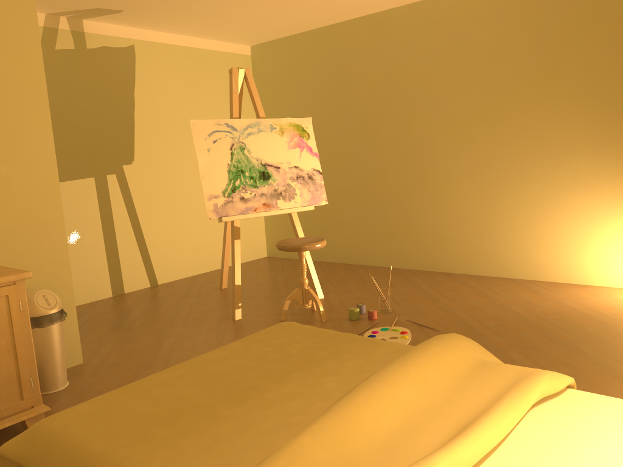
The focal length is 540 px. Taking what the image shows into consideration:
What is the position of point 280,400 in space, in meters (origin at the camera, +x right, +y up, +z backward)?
(-0.09, -0.48, -1.56)

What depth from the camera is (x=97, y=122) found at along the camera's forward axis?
4689 mm

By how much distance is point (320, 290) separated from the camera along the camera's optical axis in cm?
430

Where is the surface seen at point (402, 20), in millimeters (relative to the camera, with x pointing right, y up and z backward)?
(813, 1905, -4820)

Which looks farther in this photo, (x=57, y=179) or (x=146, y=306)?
(x=146, y=306)

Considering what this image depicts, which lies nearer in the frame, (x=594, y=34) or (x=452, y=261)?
(x=594, y=34)

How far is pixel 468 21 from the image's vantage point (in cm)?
445

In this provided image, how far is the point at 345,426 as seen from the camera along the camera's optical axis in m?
1.29

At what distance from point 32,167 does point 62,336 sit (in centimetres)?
93

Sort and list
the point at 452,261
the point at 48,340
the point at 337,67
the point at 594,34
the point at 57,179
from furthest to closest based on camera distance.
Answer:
the point at 337,67, the point at 452,261, the point at 594,34, the point at 57,179, the point at 48,340

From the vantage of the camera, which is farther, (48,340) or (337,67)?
(337,67)

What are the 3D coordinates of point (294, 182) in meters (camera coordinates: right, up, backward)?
(-0.14, 0.40, -4.21)

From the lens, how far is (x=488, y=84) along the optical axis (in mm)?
4416

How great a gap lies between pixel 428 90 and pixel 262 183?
5.92 feet

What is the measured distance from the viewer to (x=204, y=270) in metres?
5.66

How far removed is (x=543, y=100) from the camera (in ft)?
13.7

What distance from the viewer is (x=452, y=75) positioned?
4597 millimetres

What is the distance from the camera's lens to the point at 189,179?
5468 millimetres

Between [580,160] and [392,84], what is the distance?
5.83ft

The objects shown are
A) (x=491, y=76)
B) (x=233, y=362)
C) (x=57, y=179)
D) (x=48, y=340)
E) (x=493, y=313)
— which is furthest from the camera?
(x=491, y=76)

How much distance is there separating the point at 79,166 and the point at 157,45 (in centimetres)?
142

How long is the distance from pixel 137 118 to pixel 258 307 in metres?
2.19

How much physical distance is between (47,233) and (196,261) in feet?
8.50
